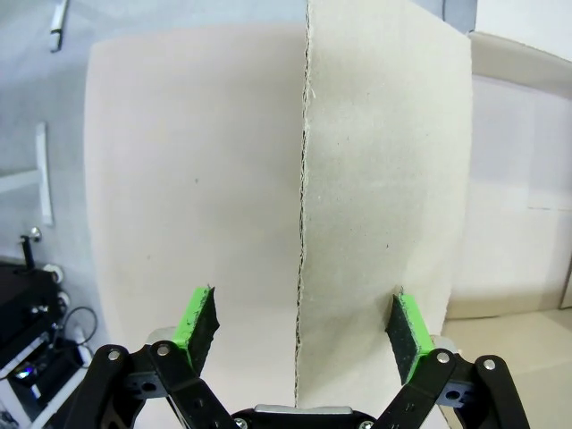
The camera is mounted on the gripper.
<question>From this vantage point, how far off is the point at (x=54, y=205)?</question>
<answer>121.7 cm.</answer>
<question>distance camera the point at (x=56, y=214)</question>
<answer>122.6 cm.</answer>
<question>Tell me if the point at (x=47, y=105) is beyond 50 cm from the camera.</question>
<answer>Yes.</answer>
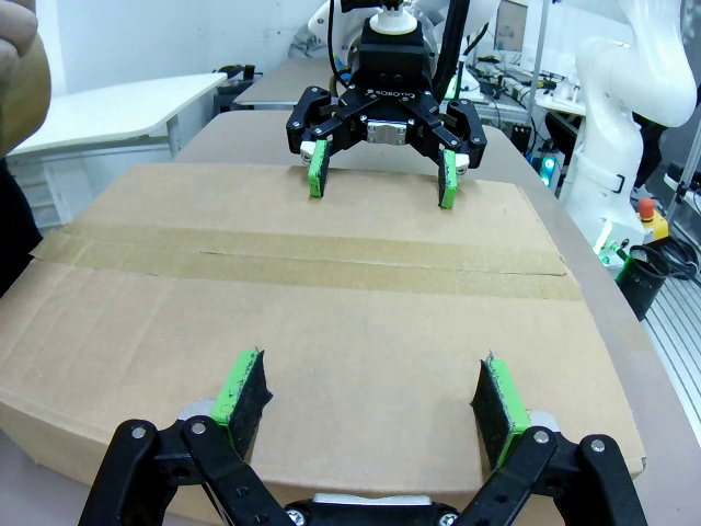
<question>From this vantage point, how far off is the point at (x=223, y=94)?</question>
<answer>263.0 cm.</answer>
<question>distance camera the point at (x=507, y=286)</question>
<answer>20.4 cm.</answer>
<question>Tell me if the point at (x=462, y=443) is beyond 30 cm from the camera.</question>
<answer>No.</answer>
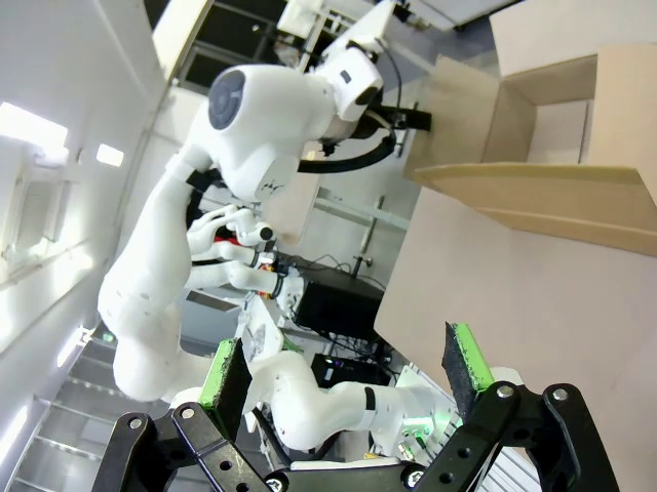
<question>From this vantage point, how far off is the point at (x=24, y=211)?</question>
<answer>189.5 cm.</answer>
<question>distance camera the point at (x=336, y=230)</question>
<answer>341.1 cm.</answer>
<question>Tell me if the point at (x=274, y=265) is beyond 100 cm from the camera.</question>
<answer>Yes.</answer>
